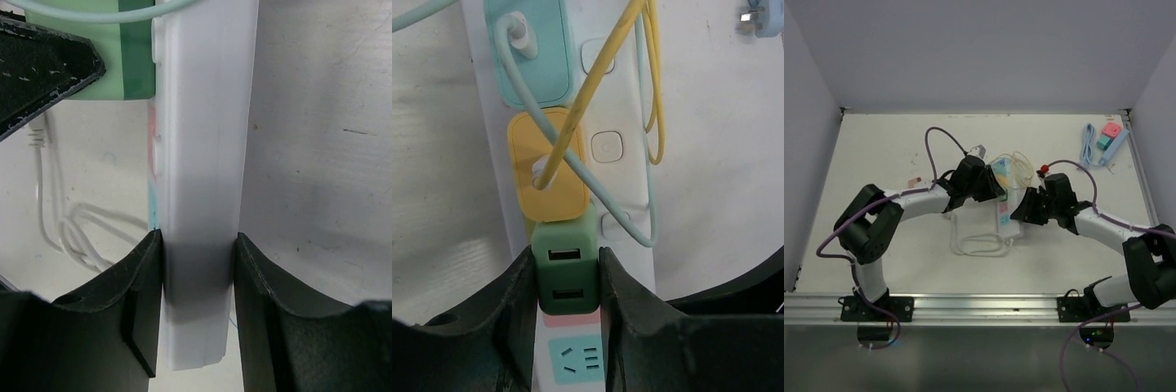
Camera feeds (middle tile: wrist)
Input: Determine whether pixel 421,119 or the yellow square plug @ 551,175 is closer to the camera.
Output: The yellow square plug @ 551,175
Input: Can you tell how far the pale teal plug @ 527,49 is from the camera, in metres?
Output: 0.120 metres
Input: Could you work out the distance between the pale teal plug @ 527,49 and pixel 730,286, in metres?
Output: 0.182 metres
